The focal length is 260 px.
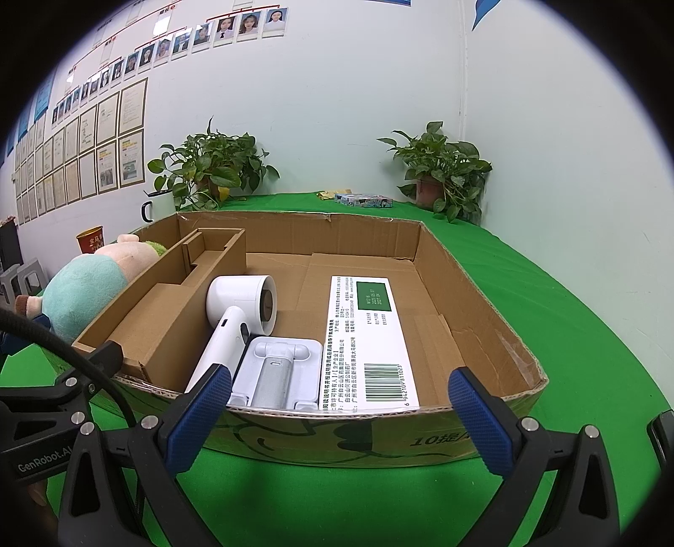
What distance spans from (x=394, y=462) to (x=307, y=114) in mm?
1227

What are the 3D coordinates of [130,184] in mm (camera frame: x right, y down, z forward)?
(-1207, -616, 1034)

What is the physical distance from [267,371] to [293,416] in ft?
0.28

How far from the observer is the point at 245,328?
0.21 m

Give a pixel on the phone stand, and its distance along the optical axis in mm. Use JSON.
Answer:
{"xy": [278, 370], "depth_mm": 182}

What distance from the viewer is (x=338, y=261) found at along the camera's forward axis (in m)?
0.41

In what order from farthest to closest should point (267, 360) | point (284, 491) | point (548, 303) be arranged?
point (548, 303) → point (267, 360) → point (284, 491)

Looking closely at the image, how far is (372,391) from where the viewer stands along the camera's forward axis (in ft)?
0.51

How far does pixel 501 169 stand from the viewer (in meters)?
0.70

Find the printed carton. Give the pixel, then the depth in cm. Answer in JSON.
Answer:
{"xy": [371, 341], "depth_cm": 19.5}

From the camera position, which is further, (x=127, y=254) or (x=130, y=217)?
(x=130, y=217)

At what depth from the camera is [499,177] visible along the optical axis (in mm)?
726

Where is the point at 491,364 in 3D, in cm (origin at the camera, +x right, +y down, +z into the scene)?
(12.2, 5.9, 17.9)

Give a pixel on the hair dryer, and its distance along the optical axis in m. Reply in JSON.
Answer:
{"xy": [240, 311], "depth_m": 0.211}

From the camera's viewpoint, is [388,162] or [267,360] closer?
[267,360]

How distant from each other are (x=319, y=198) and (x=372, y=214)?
0.944 ft

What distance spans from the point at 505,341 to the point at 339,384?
0.13 meters

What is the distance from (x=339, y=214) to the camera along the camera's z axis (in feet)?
1.32

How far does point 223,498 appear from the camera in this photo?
0.11 metres

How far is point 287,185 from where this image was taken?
44.08 inches
